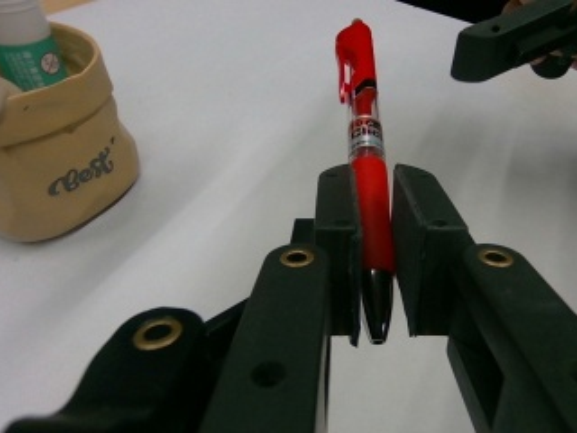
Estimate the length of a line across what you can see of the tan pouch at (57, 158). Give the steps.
Physical size ≈ 6.8 cm
Edges: (6, 105), (105, 207)
Size in the image = √((105 − 6)² + (207 − 105)²) = 142 px
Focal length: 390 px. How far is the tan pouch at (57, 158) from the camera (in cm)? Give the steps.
Distance from the camera = focal length × physical size ÷ size in the image = 390 × 6.8 ÷ 142 = 18.7 cm
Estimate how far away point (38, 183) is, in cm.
17.3
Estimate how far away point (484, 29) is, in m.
0.136
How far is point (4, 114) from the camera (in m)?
0.150
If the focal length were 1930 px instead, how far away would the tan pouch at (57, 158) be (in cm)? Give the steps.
Distance from the camera = focal length × physical size ÷ size in the image = 1930 × 6.8 ÷ 142 = 92.4 cm
